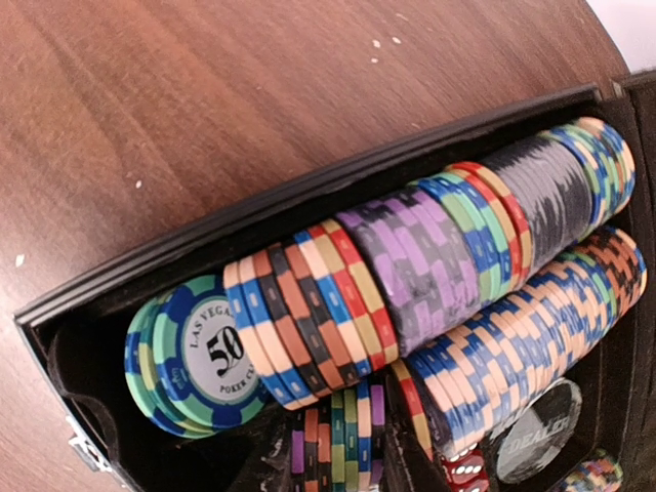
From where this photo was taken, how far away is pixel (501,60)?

12 cm.

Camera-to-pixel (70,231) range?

9 cm.

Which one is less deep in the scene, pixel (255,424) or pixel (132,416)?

Pixel (132,416).

